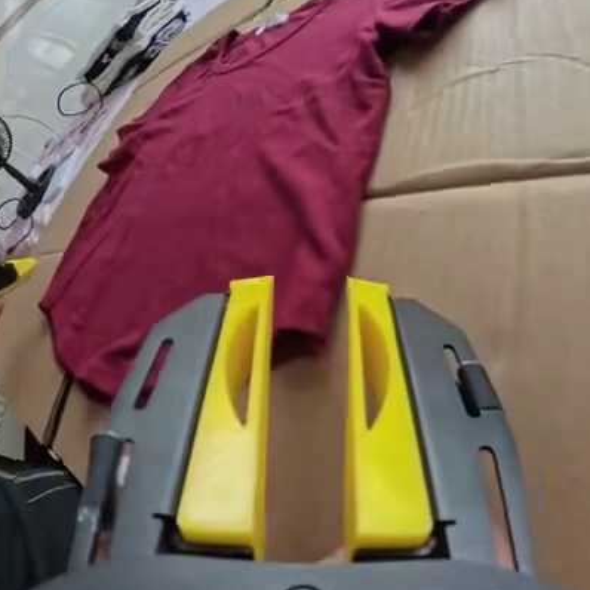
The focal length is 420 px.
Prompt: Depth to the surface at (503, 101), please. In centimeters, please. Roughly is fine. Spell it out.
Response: twenty centimetres

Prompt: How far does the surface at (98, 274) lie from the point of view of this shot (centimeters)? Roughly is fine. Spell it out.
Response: forty-one centimetres

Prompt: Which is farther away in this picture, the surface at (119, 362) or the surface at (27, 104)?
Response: the surface at (27, 104)

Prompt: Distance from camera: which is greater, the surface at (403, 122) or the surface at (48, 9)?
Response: the surface at (48, 9)

